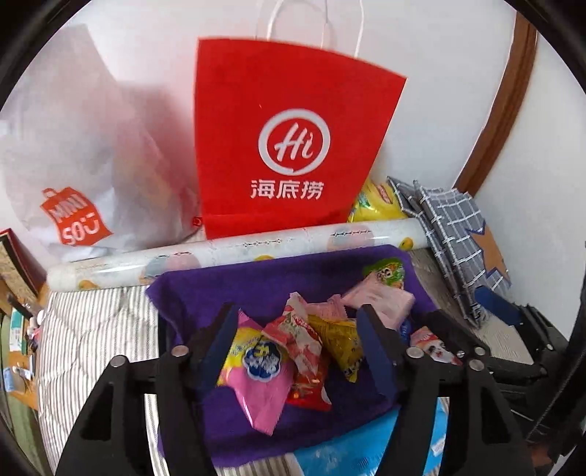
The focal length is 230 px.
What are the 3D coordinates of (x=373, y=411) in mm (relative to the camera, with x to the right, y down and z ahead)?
(75, 158, 169)

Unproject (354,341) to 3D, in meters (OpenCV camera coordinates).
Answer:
(0.054, 0.086, 0.193)

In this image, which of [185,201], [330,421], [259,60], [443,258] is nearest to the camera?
[259,60]

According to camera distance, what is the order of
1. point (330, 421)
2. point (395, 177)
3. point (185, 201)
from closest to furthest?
point (330, 421) → point (185, 201) → point (395, 177)

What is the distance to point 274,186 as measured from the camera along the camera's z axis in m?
0.277

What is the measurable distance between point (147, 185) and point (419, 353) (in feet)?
0.929

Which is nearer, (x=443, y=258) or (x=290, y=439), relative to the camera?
(x=290, y=439)

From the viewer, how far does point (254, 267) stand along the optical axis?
265 millimetres

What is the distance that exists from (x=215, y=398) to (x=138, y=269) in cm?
17.0

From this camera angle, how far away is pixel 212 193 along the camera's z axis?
260 mm

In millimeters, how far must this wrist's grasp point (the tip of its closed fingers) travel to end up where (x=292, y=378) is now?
90

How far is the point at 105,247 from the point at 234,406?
238 mm

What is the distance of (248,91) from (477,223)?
1.823ft

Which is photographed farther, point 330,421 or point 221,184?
point 221,184

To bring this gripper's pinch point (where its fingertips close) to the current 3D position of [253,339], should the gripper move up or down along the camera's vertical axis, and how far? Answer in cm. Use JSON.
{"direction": "down", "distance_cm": 4.1}

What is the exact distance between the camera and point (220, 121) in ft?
0.637

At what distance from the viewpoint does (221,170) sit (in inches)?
9.43

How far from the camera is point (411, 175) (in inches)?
18.93

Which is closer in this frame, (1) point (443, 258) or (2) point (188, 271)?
(2) point (188, 271)

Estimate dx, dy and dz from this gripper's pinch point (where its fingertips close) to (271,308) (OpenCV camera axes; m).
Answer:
(-0.030, 0.035, 0.131)

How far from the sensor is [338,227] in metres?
0.319

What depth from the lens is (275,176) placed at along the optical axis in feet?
0.874

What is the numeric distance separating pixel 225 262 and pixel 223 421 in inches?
7.01

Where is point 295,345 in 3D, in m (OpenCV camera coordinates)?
(-0.001, 0.082, 0.181)

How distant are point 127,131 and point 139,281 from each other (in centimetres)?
17.6

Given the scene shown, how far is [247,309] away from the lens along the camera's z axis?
0.254 meters

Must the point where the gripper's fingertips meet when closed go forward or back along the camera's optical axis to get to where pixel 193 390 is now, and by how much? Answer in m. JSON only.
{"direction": "back", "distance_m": 0.072}
